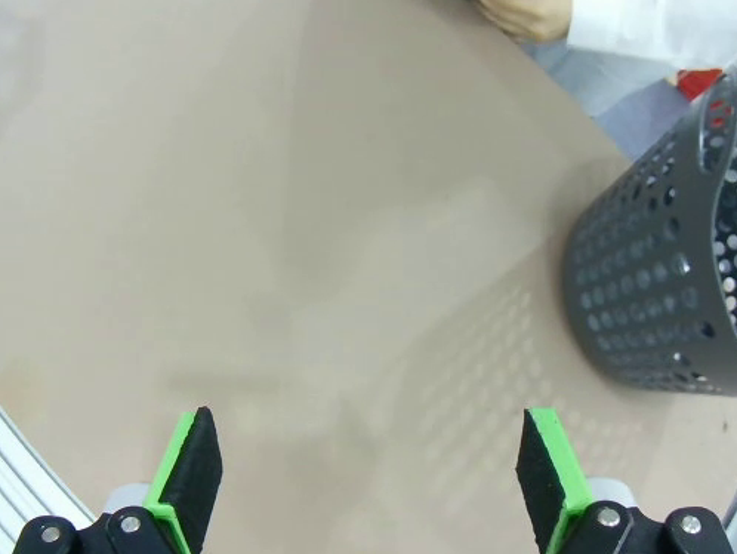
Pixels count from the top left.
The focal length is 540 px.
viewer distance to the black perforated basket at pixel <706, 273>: 28.2 cm
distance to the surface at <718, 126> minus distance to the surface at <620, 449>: -16.6 cm
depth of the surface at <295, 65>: 45.7 cm
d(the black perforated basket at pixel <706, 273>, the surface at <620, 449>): 23.5 cm
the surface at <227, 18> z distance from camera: 45.3 cm
